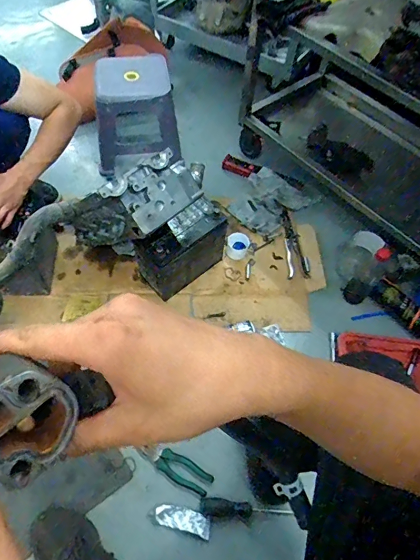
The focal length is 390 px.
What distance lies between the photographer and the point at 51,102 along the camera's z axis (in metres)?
0.930

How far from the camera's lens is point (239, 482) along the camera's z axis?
0.876 metres

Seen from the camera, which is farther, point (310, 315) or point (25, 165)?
point (310, 315)

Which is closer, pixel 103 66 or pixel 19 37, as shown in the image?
pixel 103 66

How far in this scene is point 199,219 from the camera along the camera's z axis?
3.362ft

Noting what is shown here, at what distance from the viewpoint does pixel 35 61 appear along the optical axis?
1.862 metres

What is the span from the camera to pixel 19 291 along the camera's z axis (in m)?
1.106

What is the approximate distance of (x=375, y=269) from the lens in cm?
119.7

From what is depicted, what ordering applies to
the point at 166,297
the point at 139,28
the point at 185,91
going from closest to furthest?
the point at 166,297, the point at 139,28, the point at 185,91

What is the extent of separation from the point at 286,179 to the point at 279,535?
3.279ft

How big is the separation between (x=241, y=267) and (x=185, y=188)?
375 mm

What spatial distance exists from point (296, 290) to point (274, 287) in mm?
67

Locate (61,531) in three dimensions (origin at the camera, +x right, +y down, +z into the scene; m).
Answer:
(-0.292, 0.495, 0.770)

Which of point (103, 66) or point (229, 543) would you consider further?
point (103, 66)

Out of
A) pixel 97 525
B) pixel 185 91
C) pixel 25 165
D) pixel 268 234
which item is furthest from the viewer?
pixel 185 91

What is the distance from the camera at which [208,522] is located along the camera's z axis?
0.845 meters

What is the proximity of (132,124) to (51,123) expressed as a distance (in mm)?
365

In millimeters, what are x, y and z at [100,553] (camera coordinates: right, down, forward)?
(-217, 544, 778)

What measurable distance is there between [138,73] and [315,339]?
0.960 m

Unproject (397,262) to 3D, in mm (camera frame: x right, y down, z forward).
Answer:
(554, -51, 1157)

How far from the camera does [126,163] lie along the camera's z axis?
1334mm

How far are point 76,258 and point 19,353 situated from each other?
3.278 feet

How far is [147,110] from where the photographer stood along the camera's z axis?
120.8cm
